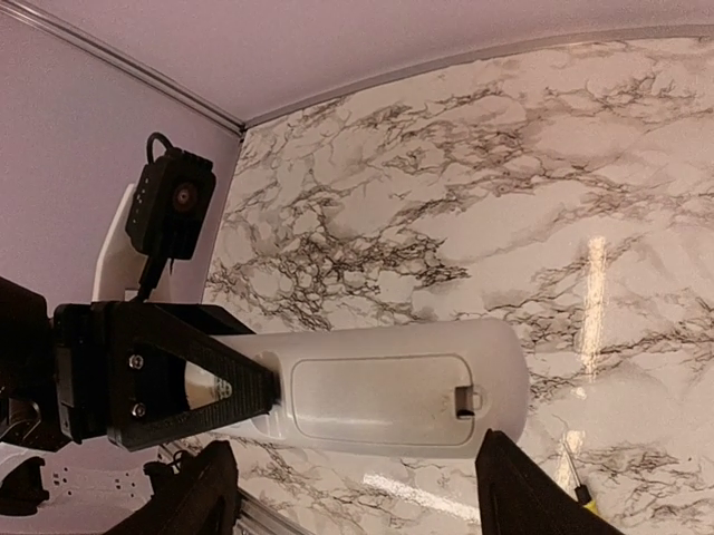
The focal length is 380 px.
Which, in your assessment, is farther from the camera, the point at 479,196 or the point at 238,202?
the point at 238,202

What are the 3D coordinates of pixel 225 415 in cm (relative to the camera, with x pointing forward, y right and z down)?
(13.2, -4.6, 5.6)

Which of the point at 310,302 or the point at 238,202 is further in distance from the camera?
the point at 238,202

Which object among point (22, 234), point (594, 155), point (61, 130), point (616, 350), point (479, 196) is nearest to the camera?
point (616, 350)

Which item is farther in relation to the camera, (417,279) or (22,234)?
(22,234)

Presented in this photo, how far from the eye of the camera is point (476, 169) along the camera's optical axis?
0.451 metres

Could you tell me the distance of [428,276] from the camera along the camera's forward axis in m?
0.457

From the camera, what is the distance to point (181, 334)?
0.140 m

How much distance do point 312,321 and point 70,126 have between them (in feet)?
1.999

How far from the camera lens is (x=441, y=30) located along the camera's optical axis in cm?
49.1

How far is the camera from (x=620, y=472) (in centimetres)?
26.6

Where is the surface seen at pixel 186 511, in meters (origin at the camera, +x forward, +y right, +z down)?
(0.060, -0.032, 0.048)

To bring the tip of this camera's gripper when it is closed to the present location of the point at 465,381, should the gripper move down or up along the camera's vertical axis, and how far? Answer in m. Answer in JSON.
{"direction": "up", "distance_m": 0.018}

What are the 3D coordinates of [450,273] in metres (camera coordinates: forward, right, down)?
(0.440, 0.119, 0.010)

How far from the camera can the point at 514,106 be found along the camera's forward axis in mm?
436

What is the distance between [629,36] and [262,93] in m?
0.680

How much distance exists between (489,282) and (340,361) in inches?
12.89

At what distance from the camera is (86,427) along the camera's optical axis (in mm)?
136

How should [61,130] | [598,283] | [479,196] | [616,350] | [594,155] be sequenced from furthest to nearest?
[61,130] > [479,196] > [594,155] > [598,283] > [616,350]

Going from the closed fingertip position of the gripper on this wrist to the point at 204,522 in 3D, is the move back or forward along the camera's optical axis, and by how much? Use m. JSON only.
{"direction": "back", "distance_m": 0.024}

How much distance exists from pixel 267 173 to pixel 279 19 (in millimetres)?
297

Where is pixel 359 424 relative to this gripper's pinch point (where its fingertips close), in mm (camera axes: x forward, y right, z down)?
(22, 1, 0)

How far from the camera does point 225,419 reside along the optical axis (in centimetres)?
13.2

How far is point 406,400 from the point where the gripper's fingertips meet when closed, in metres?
0.024

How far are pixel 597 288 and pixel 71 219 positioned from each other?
2.740ft

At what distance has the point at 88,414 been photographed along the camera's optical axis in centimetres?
13.8

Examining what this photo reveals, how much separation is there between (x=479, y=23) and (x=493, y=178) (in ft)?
0.798
